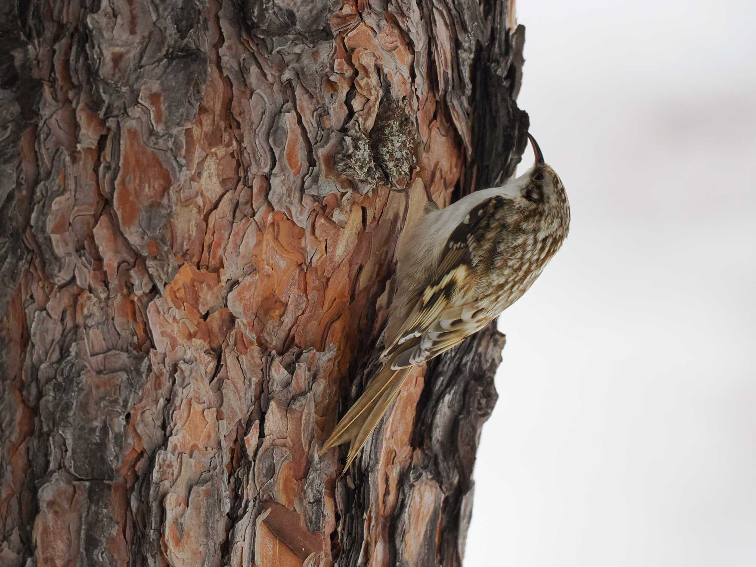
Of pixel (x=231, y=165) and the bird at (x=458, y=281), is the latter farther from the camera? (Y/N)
Y
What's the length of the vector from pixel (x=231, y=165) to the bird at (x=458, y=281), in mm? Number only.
84
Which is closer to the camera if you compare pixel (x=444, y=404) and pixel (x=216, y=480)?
pixel (x=216, y=480)
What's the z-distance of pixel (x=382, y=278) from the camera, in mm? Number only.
298
